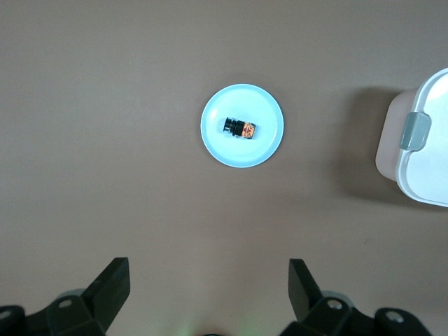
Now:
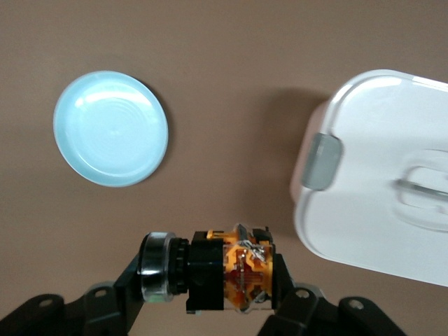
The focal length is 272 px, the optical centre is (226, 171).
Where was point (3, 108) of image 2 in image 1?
[163, 116]
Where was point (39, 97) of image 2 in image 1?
[188, 107]
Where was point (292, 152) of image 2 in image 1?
[374, 134]
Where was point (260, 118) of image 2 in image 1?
[349, 110]
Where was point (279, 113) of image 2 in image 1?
[363, 106]
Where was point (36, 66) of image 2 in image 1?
[187, 85]
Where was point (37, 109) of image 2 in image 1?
[186, 115]
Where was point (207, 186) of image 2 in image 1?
[311, 164]
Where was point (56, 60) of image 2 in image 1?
[201, 79]
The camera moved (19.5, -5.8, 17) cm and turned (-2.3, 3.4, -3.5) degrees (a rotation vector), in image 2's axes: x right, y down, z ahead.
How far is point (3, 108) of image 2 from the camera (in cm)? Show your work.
In image 1: (163, 116)
Lens distortion: small
Corrected for the turn = (163, 116) rotated by (2.3, -3.4, 3.5) degrees = (149, 99)
Shift in x = 149 - 3 = 146 px
Pixels from centre = 149 - 226 = -77 px
Depth = (focal length · move right - pixels from centre · move ahead) / shift = (272 · 19.5 - (-77) · 17) / 146 = (5304 - (-1309)) / 146 = 6613 / 146 = 45.3 cm
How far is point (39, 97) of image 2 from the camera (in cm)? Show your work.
In image 1: (188, 107)
Lens distortion: small
Corrected for the turn = (188, 107) rotated by (2.3, -3.4, 3.5) degrees = (175, 92)
Shift in x = 175 - 39 = 136 px
Pixels from centre = 175 - 226 = -51 px
Depth = (focal length · move right - pixels from centre · move ahead) / shift = (272 · 19.5 - (-51) · 17) / 136 = (5304 - (-867)) / 136 = 6171 / 136 = 45.4 cm
